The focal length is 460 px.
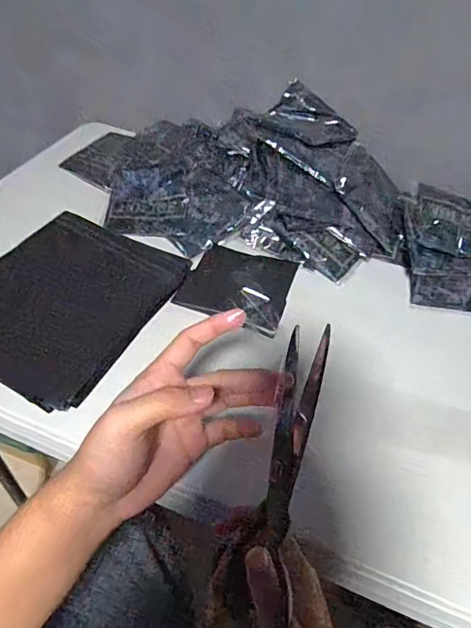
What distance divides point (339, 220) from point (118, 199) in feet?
1.094

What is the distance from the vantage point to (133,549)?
0.604 metres

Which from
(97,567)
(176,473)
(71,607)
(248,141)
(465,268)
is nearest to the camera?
(176,473)

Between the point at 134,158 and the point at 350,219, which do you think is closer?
the point at 350,219

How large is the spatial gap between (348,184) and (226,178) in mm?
180

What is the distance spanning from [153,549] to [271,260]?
1.417ft

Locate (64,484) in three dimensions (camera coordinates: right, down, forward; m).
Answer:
(-0.112, 0.112, 0.300)

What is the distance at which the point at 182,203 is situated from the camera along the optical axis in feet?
2.253

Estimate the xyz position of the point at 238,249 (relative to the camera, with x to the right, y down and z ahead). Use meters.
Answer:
(0.004, -0.095, 0.675)

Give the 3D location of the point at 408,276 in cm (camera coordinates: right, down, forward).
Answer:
(25.2, -5.5, 66.6)

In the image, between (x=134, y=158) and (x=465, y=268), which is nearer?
(x=465, y=268)

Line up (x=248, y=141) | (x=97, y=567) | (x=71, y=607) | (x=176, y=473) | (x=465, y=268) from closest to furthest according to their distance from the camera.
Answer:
(x=176, y=473)
(x=71, y=607)
(x=97, y=567)
(x=465, y=268)
(x=248, y=141)

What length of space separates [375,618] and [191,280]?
498mm

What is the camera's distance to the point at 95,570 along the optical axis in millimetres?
550

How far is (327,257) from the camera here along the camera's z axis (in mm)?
653

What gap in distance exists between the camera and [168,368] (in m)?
0.343

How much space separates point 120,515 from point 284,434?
5.10 inches

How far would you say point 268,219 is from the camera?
67.7 centimetres

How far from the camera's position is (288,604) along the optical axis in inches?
11.43

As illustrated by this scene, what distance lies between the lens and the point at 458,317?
0.618 meters

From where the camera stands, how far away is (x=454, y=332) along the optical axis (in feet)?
1.984

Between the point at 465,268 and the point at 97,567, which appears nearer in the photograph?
the point at 97,567

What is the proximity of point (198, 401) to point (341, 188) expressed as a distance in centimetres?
43.7
